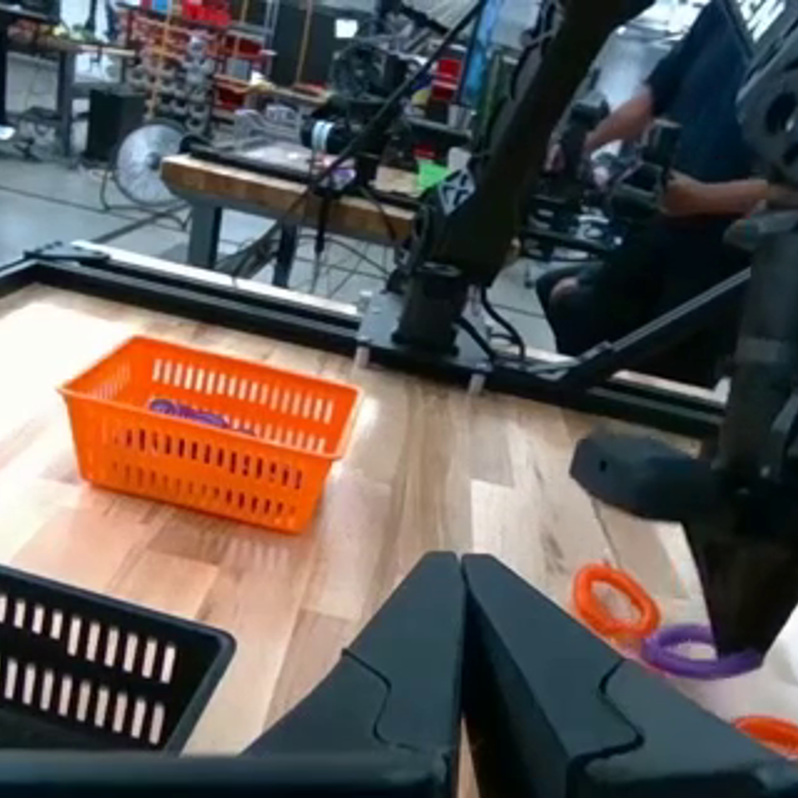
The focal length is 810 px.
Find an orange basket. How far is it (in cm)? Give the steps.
Position in the image: (238, 470)
Edge pixels: (67, 397), (333, 462)
Apparent size = √((333 - 67)² + (462 - 397)²) = 274 px
Real size ≈ 14.2 cm
Depth = focal length · real size / apparent size = 810 · 14.2 / 274 = 42.0 cm
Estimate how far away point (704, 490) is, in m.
0.344
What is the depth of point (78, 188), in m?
4.278
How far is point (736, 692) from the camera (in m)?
0.408
